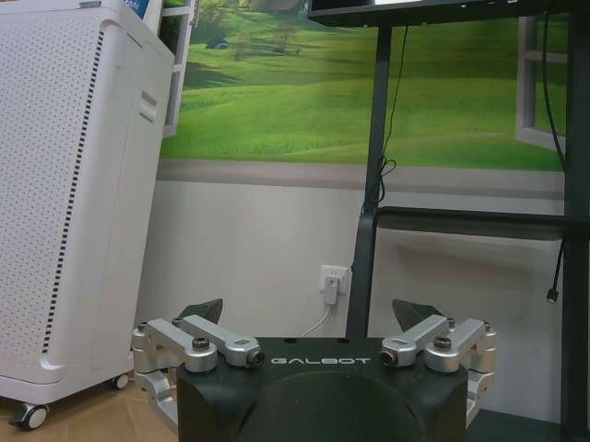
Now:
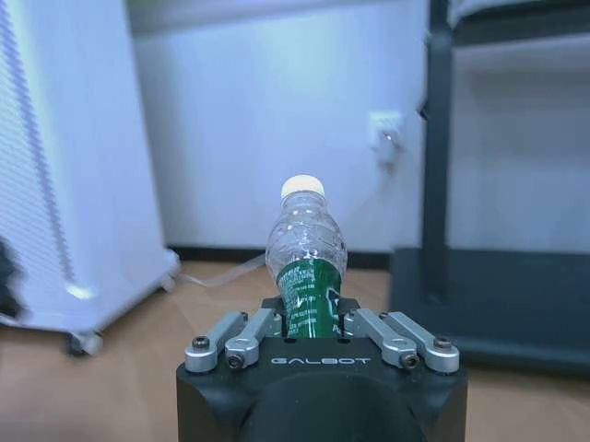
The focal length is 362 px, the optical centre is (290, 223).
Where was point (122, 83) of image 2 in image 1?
[139, 209]
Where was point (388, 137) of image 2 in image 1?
[333, 285]
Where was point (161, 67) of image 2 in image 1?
[172, 202]
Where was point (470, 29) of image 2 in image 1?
[385, 218]
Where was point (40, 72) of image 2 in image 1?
[88, 193]
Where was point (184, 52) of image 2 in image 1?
[192, 195]
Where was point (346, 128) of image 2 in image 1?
[302, 272]
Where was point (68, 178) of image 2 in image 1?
[77, 267]
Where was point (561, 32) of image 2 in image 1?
[451, 231]
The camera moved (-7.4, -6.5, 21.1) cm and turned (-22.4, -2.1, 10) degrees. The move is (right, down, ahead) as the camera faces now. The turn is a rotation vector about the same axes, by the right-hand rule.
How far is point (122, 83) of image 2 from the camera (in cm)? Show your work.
Same point in image 1: (139, 209)
Lens distortion: small
Without the rotation = (139, 209) rotated by (22.4, 2.1, -10) degrees = (130, 88)
Shift in x = 130 - 122 = 8 px, too small to triangulate
Depth by eye ~ 77.8 cm
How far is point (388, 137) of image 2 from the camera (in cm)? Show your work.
Same point in image 1: (333, 285)
Lens distortion: small
Without the rotation = (333, 285) rotated by (22.4, 2.1, -10) degrees = (345, 132)
Shift in x = 345 - 388 = -43 px
Pixels from centre = 345 - 290 = 55 px
Depth = (focal length * move right - pixels from centre * move ahead) / shift = (362 * (-7.4) - 55 * 21.1) / (-43) = (-2678.8 - 1160.5) / (-43) = -3839.3 / (-43) = 89.3 cm
